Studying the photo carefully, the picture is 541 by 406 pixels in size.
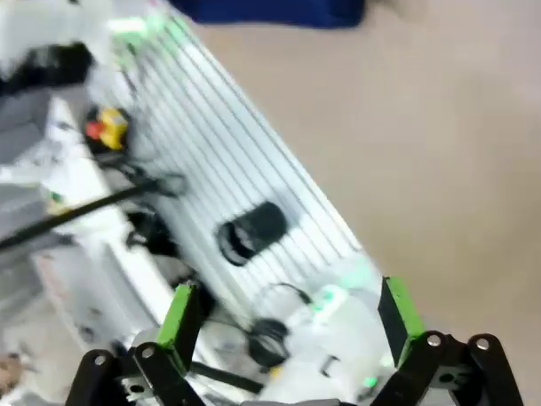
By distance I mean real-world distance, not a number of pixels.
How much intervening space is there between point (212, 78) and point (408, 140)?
405 millimetres

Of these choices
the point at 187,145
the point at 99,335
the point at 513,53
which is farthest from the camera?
the point at 99,335

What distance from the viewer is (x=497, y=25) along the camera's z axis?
178mm

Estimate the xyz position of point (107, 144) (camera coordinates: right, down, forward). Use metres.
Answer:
(-0.410, -0.149, 0.740)

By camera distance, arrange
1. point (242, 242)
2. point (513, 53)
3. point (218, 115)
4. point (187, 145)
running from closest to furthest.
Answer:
1. point (513, 53)
2. point (242, 242)
3. point (218, 115)
4. point (187, 145)

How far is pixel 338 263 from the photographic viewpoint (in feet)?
1.68

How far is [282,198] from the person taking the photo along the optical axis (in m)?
0.55

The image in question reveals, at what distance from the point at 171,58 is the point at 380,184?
0.52 meters

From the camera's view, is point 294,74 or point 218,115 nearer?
point 294,74

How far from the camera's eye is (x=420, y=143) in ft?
0.83

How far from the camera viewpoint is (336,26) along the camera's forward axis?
0.24 metres

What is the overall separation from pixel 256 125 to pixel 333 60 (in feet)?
0.88

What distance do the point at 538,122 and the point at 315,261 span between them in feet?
1.37

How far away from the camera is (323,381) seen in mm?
364

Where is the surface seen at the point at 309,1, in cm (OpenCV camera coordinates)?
(2.9, -14.8, 20.5)

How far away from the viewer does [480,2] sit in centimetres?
17.9

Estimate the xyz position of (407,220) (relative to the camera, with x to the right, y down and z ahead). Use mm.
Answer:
(127, 16, 283)

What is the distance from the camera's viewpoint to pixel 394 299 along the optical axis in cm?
11.4

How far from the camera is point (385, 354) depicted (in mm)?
438

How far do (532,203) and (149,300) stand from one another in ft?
2.56

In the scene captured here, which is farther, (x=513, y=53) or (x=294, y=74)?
(x=294, y=74)

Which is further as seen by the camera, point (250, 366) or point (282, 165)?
point (250, 366)

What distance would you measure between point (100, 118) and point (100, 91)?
7.9cm
